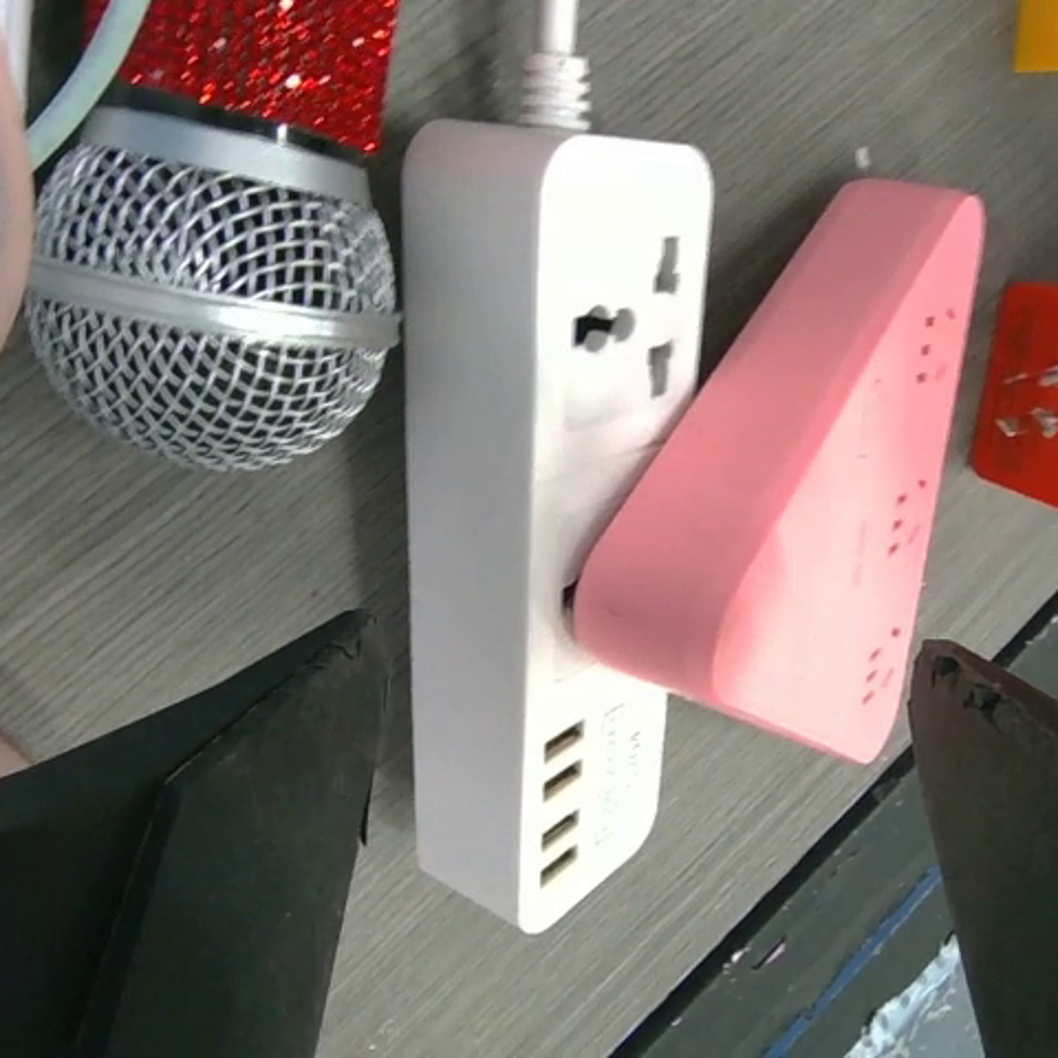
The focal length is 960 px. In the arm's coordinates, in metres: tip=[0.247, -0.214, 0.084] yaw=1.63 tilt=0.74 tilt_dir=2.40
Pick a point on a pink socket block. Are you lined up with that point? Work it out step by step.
Pink socket block: pixel (746, 589)
Going straight down, the gripper lands at: (566, 582)
Gap right in the image: about 0.022 m
Gap up in the image: about 0.002 m
Image right, in the arm's axes = (cos(yaw), sin(yaw)) = (cos(1.63), sin(1.63)) = (-0.059, 0.998)
Image up, in the arm's axes = (-sin(yaw), cos(yaw)) = (-0.998, -0.059)
Move = gap right * image right + gap up * image up = 0.022 * (-0.059, 0.998) + 0.002 * (-0.998, -0.059) = (-0.003, 0.022) m
Target = tip + move = (0.247, -0.214) + (-0.003, 0.022) = (0.244, -0.192) m
Length of the move = sqrt((-0.003)^2 + 0.022^2) = 0.022 m
Lined up (within 0.02 m)? 0.022 >= 0.02, so no
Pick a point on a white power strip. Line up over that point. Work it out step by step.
White power strip: pixel (558, 221)
Going straight down, the gripper lands at: (566, 582)
Gap right in the image: about 0.002 m
Gap up in the image: about 0.062 m
Image right, in the arm's axes = (cos(yaw), sin(yaw)) = (cos(1.63), sin(1.63)) = (-0.059, 0.998)
Image up, in the arm's axes = (-sin(yaw), cos(yaw)) = (-0.998, -0.059)
Move = gap right * image right + gap up * image up = 0.002 * (-0.059, 0.998) + 0.062 * (-0.998, -0.059) = (-0.062, -0.002) m
Target = tip + move = (0.247, -0.214) + (-0.062, -0.002) = (0.185, -0.216) m
Length of the move = sqrt((-0.062)^2 + (-0.002)^2) = 0.062 m
Lined up to begin with (within 0.02 m)? 0.062 >= 0.02, so no
